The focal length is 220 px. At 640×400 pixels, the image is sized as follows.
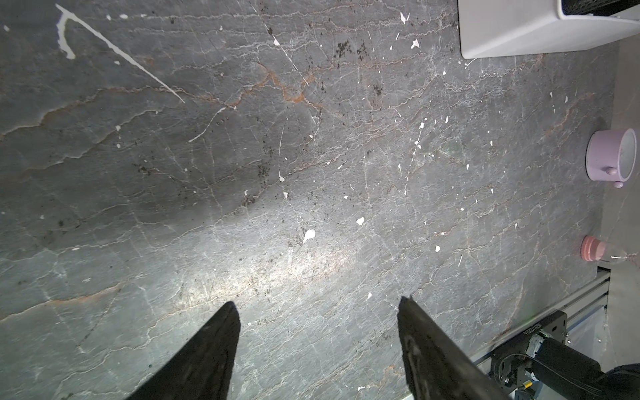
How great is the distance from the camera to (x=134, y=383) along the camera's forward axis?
14.7cm

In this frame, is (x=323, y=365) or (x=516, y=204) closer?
(x=323, y=365)

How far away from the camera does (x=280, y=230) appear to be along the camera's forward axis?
0.584 ft

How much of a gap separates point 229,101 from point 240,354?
177 mm

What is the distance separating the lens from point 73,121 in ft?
0.412

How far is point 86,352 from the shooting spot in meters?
0.136

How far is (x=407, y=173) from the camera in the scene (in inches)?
8.93

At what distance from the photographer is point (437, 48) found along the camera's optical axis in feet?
0.756

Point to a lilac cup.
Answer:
(613, 159)

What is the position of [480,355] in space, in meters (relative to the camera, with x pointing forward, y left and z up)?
(0.303, -0.217, -0.206)

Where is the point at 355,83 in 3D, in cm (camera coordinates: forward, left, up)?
(19.5, -3.2, 8.9)

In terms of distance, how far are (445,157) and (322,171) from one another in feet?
0.493

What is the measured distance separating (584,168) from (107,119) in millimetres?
634

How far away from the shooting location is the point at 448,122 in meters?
0.245

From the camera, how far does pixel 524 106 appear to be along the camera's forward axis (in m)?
0.300

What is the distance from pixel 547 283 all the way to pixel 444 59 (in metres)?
0.383

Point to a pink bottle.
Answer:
(594, 251)

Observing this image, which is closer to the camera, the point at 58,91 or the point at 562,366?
the point at 58,91

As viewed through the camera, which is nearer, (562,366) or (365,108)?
(365,108)
